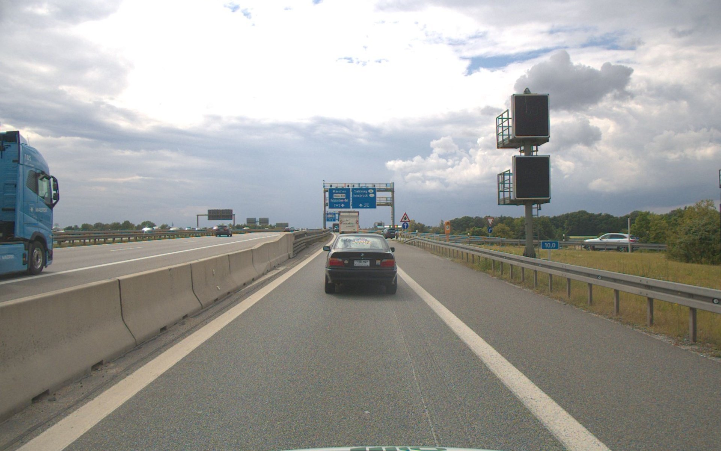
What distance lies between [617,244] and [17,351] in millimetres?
49888

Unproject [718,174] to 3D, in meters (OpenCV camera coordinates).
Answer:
(24.72, -3.14, 42.52)

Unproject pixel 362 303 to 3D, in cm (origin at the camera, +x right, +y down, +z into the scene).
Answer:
(-8, 156, 1222)

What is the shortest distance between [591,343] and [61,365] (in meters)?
6.47

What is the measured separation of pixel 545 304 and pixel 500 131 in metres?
13.9

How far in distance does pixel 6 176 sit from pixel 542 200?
18.2 m

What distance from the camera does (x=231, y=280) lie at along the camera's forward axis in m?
14.4

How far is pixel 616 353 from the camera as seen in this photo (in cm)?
759

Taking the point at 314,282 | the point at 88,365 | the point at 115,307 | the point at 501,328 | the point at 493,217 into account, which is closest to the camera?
the point at 88,365

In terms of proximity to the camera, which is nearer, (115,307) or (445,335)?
(115,307)

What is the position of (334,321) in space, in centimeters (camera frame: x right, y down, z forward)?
(-52, 154, 984)

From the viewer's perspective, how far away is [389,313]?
10.8 m

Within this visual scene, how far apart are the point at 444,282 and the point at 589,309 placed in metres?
5.48

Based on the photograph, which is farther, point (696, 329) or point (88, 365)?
point (696, 329)

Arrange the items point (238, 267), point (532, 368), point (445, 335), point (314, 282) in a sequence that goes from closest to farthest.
point (532, 368)
point (445, 335)
point (238, 267)
point (314, 282)

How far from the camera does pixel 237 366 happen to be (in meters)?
6.73

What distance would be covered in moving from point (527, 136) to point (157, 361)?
1924 centimetres

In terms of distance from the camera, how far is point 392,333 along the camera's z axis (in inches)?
346

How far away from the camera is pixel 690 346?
27.9 feet

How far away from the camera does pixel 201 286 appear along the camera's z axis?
1166 centimetres

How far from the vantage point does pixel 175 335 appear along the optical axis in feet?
27.9

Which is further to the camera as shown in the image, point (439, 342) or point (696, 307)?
point (696, 307)

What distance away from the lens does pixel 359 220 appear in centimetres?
6668
